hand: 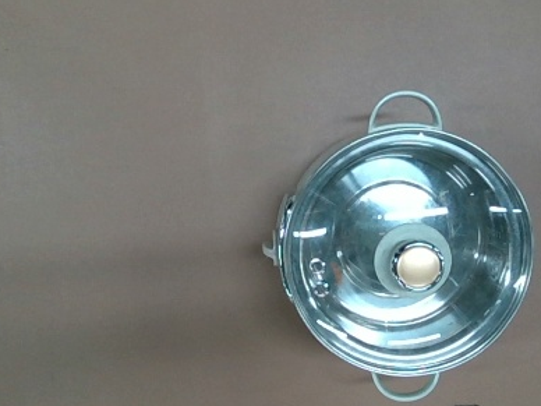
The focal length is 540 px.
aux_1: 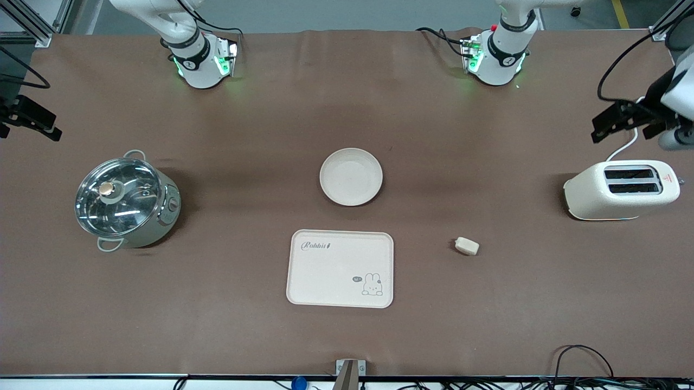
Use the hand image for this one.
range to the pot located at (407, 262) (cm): 46
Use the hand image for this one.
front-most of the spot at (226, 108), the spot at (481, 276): spot at (481, 276)
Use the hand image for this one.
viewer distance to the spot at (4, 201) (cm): 67
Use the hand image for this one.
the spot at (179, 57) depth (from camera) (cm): 64
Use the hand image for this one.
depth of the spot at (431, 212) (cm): 59
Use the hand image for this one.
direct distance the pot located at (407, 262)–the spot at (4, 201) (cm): 48
